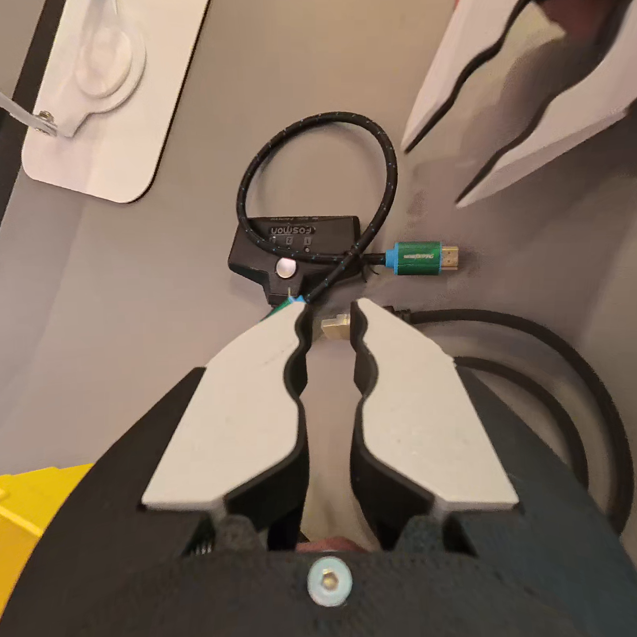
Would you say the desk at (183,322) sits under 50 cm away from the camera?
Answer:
Yes.
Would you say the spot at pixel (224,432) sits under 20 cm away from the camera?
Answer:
Yes.
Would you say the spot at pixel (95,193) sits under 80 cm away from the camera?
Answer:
Yes.
